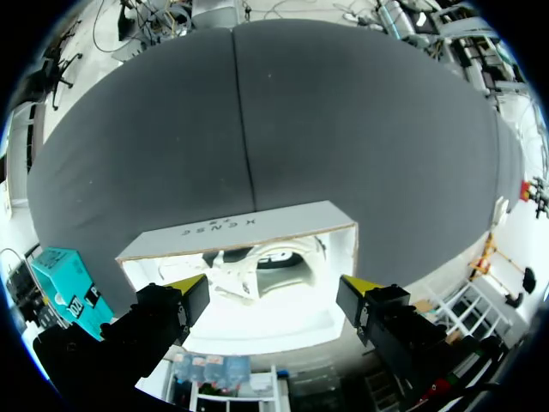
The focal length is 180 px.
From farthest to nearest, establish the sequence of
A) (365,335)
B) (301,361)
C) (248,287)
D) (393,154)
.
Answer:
(301,361), (393,154), (248,287), (365,335)

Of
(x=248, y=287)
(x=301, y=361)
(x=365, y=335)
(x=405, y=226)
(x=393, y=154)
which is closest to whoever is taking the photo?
(x=365, y=335)

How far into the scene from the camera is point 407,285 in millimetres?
426

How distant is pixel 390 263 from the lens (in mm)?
379

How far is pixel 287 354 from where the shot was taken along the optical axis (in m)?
1.781

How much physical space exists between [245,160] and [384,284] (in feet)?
1.524

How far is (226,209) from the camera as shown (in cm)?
29.8

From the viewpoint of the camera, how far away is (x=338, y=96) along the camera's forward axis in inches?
9.85

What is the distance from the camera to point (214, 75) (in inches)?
8.78

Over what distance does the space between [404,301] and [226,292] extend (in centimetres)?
23.0

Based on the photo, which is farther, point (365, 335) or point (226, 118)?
point (226, 118)

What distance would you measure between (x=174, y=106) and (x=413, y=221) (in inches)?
21.71

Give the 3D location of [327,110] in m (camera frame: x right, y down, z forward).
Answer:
(0.086, -0.166, 0.258)

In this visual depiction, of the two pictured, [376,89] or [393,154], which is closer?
[376,89]

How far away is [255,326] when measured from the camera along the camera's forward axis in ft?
1.270

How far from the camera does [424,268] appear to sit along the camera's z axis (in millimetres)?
412

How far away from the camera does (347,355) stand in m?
2.014

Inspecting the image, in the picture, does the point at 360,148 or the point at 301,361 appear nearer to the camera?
the point at 360,148

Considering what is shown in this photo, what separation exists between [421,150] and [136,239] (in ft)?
2.034

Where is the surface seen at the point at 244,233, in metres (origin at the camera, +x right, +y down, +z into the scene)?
(-0.042, 0.030, 0.240)

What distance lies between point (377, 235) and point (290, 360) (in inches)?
98.99

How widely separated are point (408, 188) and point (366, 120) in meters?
0.177

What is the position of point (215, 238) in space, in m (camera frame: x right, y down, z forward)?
(-0.081, 0.038, 0.237)
